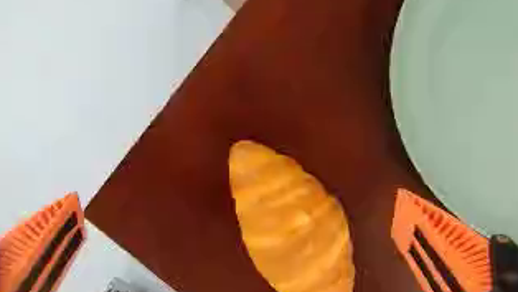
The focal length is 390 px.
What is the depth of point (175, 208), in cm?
29.0
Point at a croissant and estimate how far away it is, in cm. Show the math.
Position in the image: (294, 225)
Edge pixels: (248, 249), (346, 227)
Size in the image = sqrt((346 - 248)^2 + (249 - 227)^2) = 100 px
True size: about 6.4 cm
Distance from the camera = focal length * true size / size in the image = 390 * 6.4 / 100 = 25.0 cm
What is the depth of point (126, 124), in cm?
100.3
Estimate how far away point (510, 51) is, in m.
0.278
